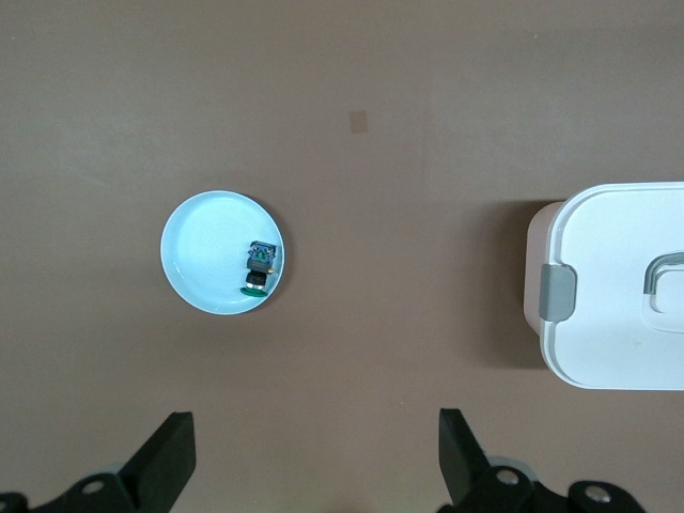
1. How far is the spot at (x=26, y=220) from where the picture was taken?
62.7cm.
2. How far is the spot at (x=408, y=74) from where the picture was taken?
56.9cm.
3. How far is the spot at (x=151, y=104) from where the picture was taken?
59.0cm.
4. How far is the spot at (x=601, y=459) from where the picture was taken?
64.7cm.
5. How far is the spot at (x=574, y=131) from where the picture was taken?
57.1cm.
